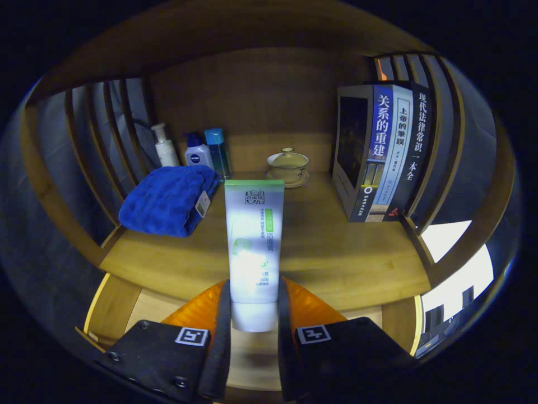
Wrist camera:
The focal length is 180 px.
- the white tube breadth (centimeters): 3
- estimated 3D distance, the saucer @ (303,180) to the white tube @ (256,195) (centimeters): 29
